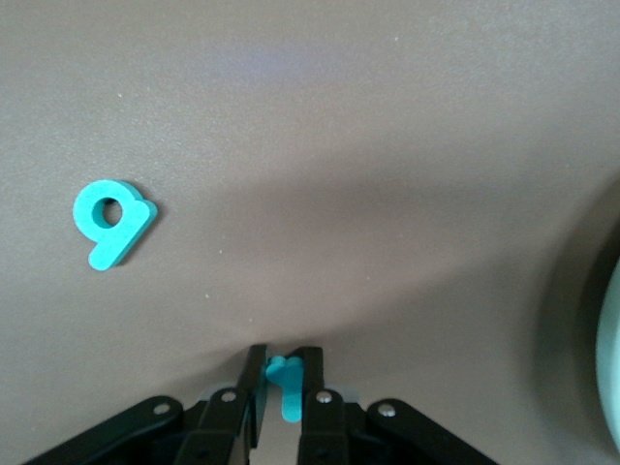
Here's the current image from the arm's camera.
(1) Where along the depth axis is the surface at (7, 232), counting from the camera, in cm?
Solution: Somewhere near 14 cm.
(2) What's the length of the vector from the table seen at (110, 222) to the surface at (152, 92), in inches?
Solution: Estimated: 2 in.
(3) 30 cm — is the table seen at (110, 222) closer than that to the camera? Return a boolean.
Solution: True
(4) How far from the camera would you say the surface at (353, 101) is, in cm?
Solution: Looks like 14 cm.
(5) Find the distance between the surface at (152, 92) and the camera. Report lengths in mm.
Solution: Approximately 140 mm.
